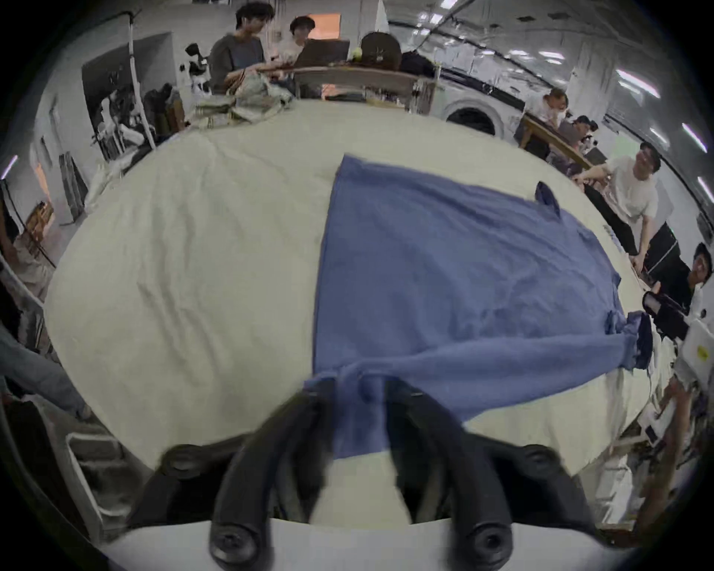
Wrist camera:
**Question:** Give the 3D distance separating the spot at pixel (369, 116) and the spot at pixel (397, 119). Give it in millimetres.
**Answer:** Somewhere around 94 mm.

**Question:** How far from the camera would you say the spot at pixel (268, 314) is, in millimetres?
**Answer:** Close to 165 mm.

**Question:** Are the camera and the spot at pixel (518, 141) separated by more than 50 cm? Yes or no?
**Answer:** Yes

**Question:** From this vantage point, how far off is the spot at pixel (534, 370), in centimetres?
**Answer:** Around 13.8 cm.

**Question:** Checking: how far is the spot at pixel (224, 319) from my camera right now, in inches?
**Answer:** Around 6.2 in.

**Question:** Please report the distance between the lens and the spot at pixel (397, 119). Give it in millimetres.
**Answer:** 531 mm from the camera.

